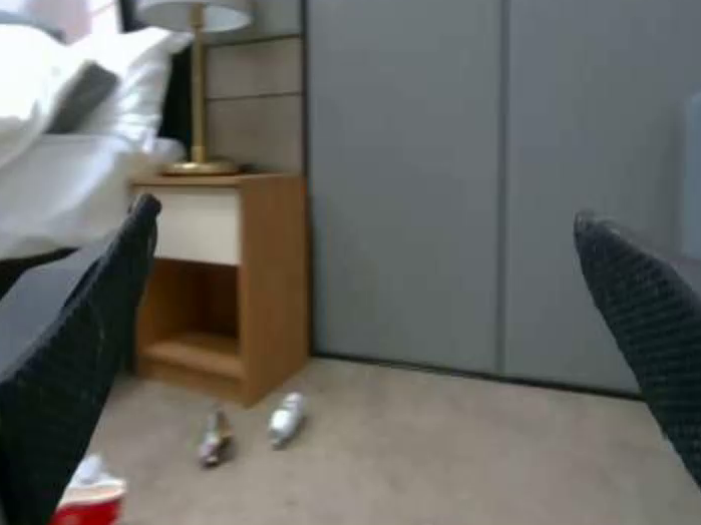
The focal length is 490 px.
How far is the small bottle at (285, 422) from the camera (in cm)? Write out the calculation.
Actual span ≈ 11.9 cm
Endpoints: (271, 443), (303, 396)
Apparent span = √((303 - 271)² + (443 - 396)²) = 57 px
Depth = focal length × actual span / apparent span = 490 × 11.9 / 57 = 102.3 cm
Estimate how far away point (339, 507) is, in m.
0.843
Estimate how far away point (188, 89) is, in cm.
158.3
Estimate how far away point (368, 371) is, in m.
1.378
